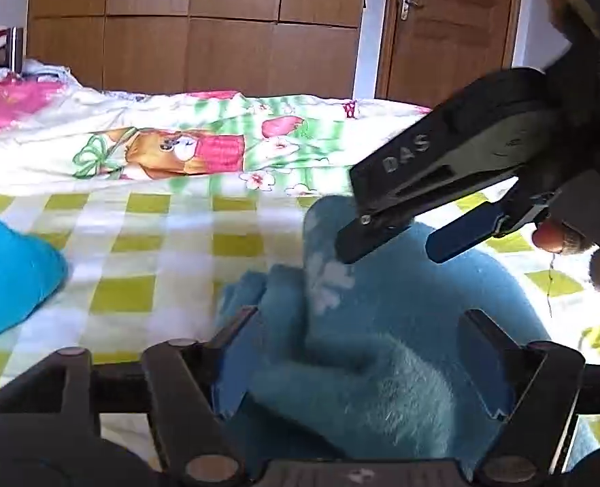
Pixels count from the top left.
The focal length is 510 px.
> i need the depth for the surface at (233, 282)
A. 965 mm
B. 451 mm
B. 451 mm
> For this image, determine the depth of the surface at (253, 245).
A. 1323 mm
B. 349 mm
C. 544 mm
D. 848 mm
C. 544 mm
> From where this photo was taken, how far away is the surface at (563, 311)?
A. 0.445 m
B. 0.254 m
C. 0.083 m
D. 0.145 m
A. 0.445 m
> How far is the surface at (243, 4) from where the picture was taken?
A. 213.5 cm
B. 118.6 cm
A. 213.5 cm
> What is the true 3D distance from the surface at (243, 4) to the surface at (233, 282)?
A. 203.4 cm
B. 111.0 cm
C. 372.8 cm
A. 203.4 cm
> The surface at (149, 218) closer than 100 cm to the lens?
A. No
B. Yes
B. Yes
